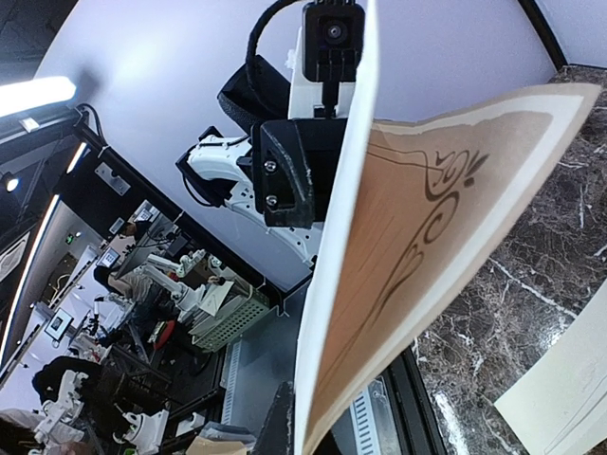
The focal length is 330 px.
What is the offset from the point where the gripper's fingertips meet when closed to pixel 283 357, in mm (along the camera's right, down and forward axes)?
(-26, 239, 597)

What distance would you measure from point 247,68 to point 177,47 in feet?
1.588

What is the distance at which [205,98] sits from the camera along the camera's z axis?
2.136ft

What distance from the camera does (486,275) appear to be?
1.447ft

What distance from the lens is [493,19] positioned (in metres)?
0.561

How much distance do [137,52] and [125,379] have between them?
2.581 metres

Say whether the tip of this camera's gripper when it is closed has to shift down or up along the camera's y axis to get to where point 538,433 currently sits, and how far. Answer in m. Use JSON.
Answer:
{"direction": "down", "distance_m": 0.167}

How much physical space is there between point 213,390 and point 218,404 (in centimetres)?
4.1

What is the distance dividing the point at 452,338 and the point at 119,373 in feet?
9.043

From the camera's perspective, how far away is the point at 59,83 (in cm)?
51.4

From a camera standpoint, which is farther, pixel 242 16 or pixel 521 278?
pixel 242 16

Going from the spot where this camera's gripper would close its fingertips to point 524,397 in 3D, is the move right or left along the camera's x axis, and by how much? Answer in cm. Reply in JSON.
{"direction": "right", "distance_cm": 26.2}

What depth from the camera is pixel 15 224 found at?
3291 millimetres

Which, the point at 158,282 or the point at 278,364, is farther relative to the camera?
the point at 158,282

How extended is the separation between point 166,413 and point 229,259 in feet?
1.777

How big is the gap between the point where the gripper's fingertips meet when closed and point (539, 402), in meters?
0.345

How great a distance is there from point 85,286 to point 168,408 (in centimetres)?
181.1

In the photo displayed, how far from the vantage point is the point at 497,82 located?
627 millimetres

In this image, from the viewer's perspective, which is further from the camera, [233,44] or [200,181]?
[233,44]

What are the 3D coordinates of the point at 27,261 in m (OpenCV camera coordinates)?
(-3.821, 0.472, 3.558)

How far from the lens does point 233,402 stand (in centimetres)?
69.8

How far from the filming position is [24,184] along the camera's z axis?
3.176 meters

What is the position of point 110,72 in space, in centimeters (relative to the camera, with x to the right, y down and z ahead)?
(-42.5, -35.9, 60.9)

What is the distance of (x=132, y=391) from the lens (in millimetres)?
2337

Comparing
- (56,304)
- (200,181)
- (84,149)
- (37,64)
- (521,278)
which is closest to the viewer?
(521,278)

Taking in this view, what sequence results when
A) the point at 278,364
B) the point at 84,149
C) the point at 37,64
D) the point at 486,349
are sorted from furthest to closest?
the point at 37,64
the point at 84,149
the point at 278,364
the point at 486,349

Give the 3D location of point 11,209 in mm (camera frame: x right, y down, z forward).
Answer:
(-3705, -251, 3134)
